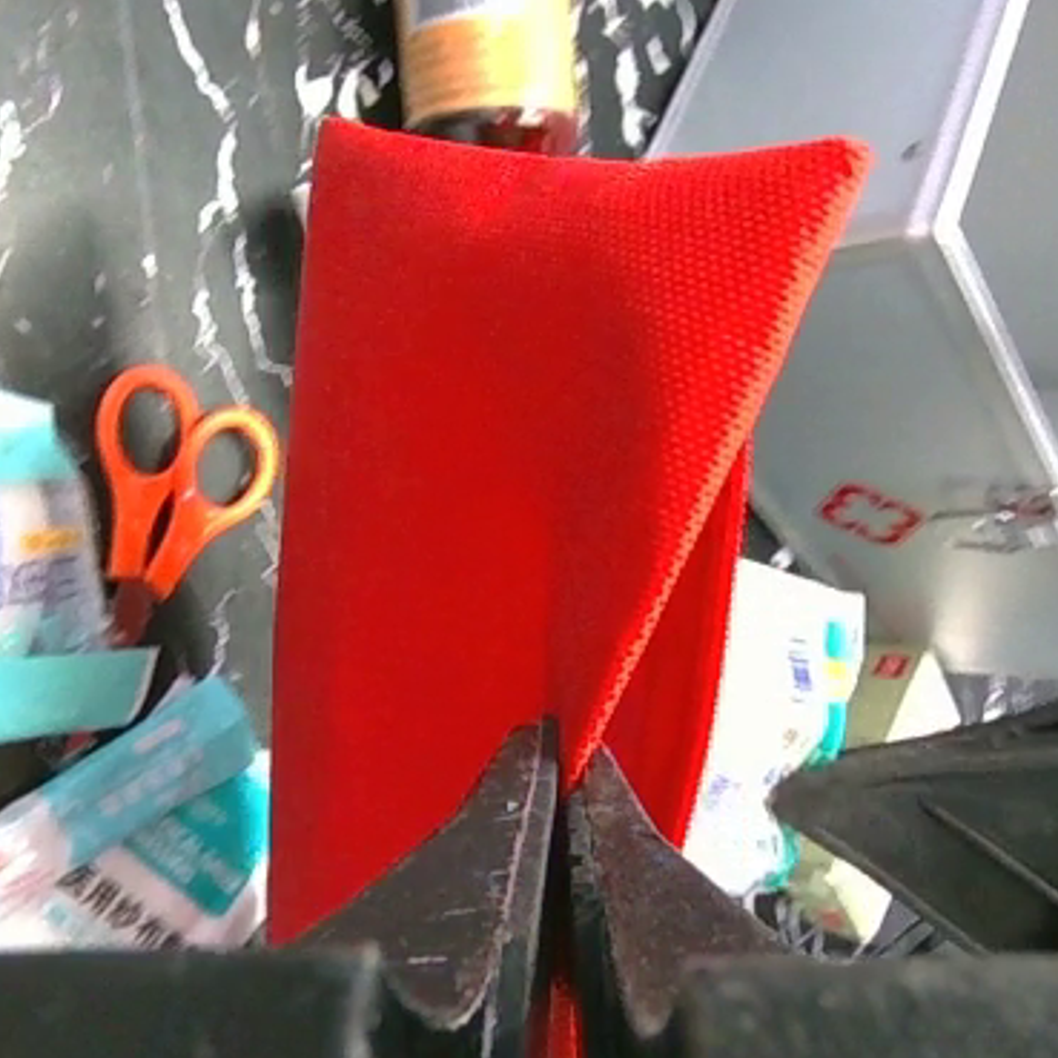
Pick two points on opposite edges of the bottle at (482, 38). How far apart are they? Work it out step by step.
Physical size ≈ 4.2 cm
Opposite edges: (399, 38), (572, 38)
Size in the image = 572 − 399 = 173 px
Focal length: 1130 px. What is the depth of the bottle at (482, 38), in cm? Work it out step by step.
Depth = focal length × physical size / size in the image = 1130 × 4.2 / 173 = 27.4 cm
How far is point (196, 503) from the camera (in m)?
0.251
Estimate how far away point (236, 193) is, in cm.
26.0
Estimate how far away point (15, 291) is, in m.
0.224
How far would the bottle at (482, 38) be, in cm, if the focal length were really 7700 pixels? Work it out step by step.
Depth = focal length × physical size / size in the image = 7700 × 4.2 / 173 = 186.9 cm
